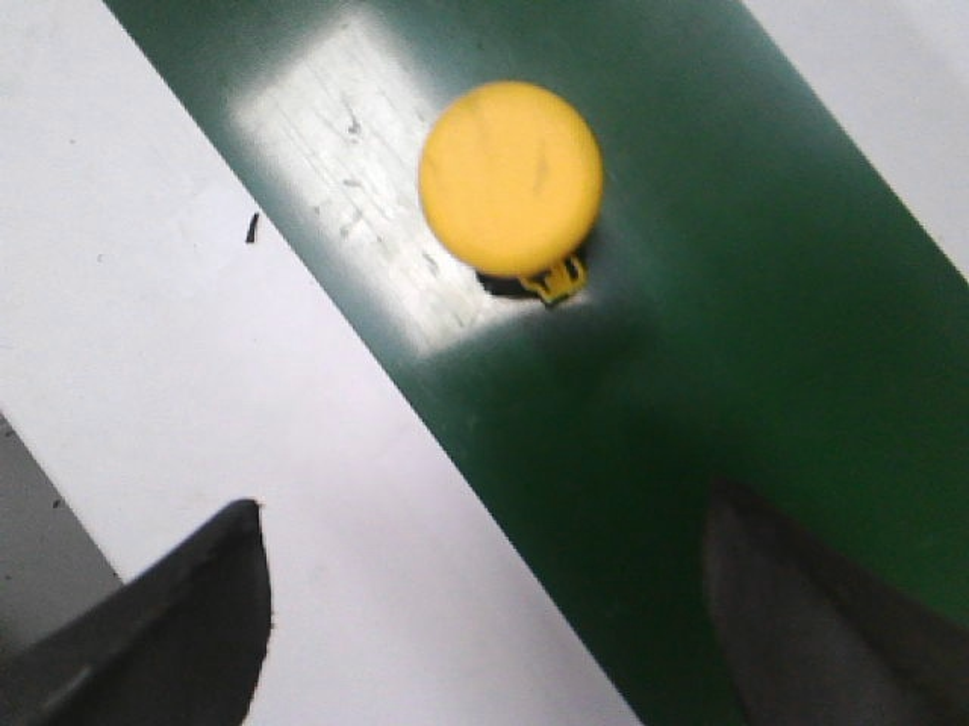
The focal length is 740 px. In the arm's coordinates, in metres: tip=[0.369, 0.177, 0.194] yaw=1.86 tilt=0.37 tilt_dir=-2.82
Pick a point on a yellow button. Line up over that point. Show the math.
Yellow button: at (512, 159)
Where the gripper would land: (500, 455)
Gap right in the image: about 0.005 m
Gap up in the image: about 0.072 m
Image right, in the arm's axes = (cos(yaw), sin(yaw)) = (cos(1.86), sin(1.86)) = (-0.285, 0.958)
Image up, in the arm's axes = (-sin(yaw), cos(yaw)) = (-0.958, -0.285)
Move = gap right * image right + gap up * image up = 0.005 * (-0.285, 0.958) + 0.072 * (-0.958, -0.285) = (-0.070, -0.016) m
New position = tip + move = (0.369, 0.177) + (-0.070, -0.016) = (0.299, 0.161) m
Length of the move = sqrt((-0.070)^2 + (-0.016)^2) = 0.072 m
Already lined up (within 0.02 m)? 0.072 >= 0.02, so no
